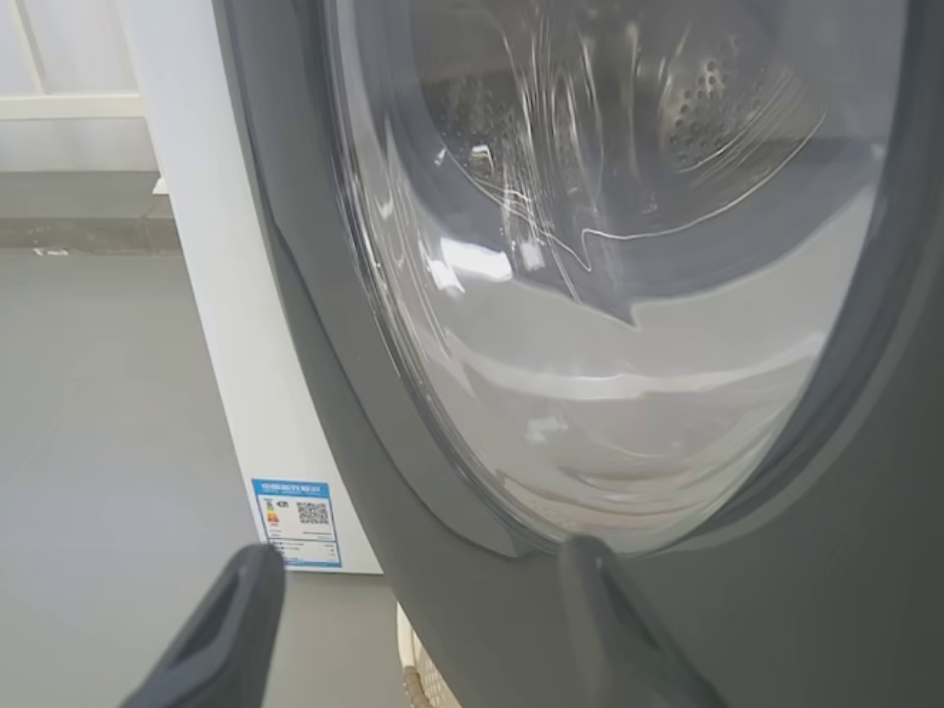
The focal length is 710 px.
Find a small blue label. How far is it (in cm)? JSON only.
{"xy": [299, 519], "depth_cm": 60.7}
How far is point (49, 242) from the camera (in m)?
1.279
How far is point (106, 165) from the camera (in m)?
1.325
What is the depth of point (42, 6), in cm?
108.9
